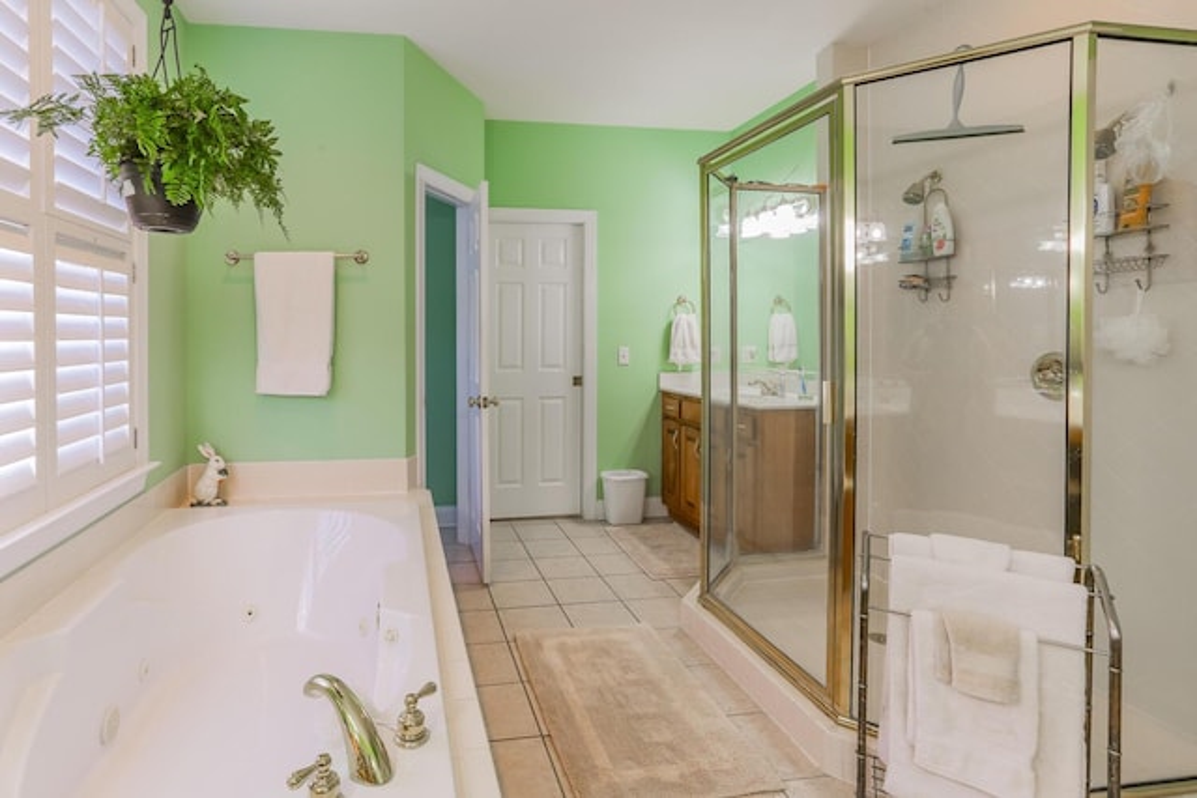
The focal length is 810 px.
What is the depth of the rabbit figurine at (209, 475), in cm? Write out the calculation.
Endpoints: (208, 443), (200, 506)
Physical size ≈ 25.8 cm
Size in pixels = √((208 − 200)² + (506 − 443)²) = 64 px
Distance from the camera = focal length × physical size / size in pixels = 810 × 25.8 / 64 = 326.5 cm
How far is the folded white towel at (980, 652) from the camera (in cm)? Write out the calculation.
Endpoints: (981, 615), (981, 700)
Physical size ≈ 18.6 cm
Size in pixels = 700 − 615 = 85 px
Distance from the camera = focal length × physical size / size in pixels = 810 × 18.6 / 85 = 177.2 cm
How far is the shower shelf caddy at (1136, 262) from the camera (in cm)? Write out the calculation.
Endpoints: (1096, 258), (1167, 258)
Physical size ≈ 20.0 cm
Size in pixels = 1167 − 1096 = 71 px
Distance from the camera = focal length × physical size / size in pixels = 810 × 20.0 / 71 = 228.2 cm
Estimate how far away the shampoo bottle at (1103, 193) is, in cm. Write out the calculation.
Endpoints: (1104, 160), (1104, 235)
Physical size ≈ 21.1 cm
Size in pixels = 235 − 160 = 75 px
Distance from the camera = focal length × physical size / size in pixels = 810 × 21.1 / 75 = 227.9 cm
